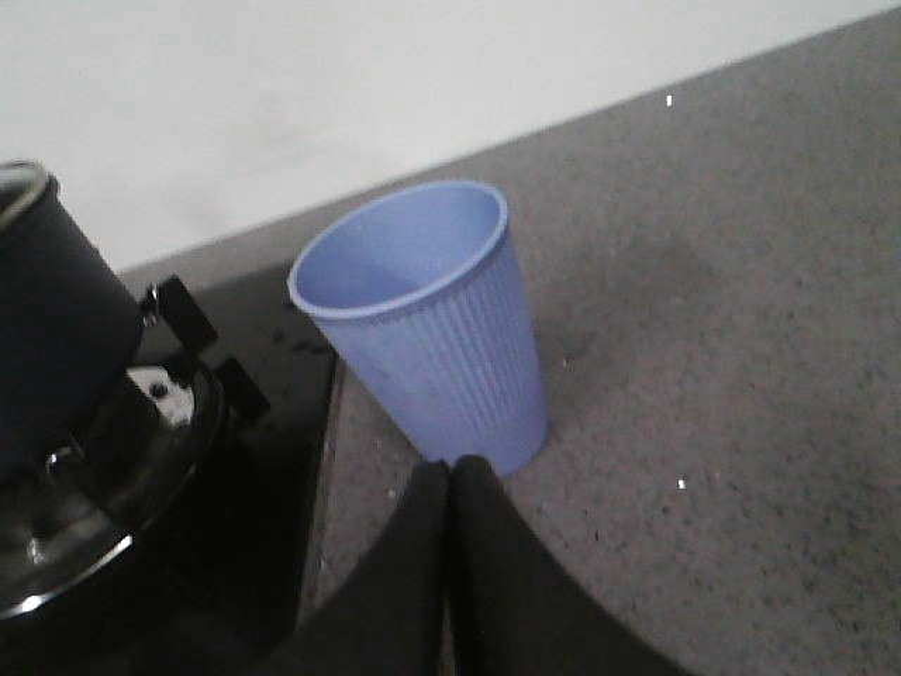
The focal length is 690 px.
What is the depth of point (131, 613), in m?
0.289
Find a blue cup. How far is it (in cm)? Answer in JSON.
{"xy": [430, 324], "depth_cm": 22.1}
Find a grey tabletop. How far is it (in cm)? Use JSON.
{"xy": [718, 354], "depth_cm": 29.7}
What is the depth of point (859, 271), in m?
0.307
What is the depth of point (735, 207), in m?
0.379
